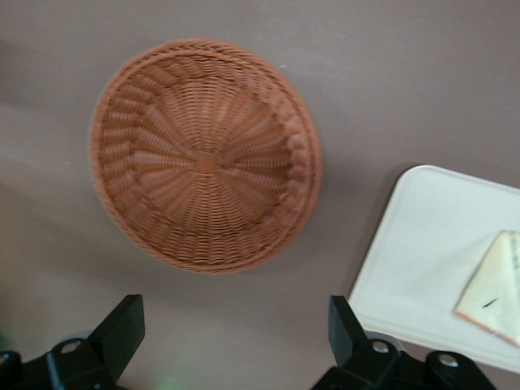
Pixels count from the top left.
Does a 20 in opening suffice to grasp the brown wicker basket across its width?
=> Yes.
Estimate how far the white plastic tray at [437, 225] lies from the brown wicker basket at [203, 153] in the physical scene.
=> ~13.2 in
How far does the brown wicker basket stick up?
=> I'd say 2.4 in.
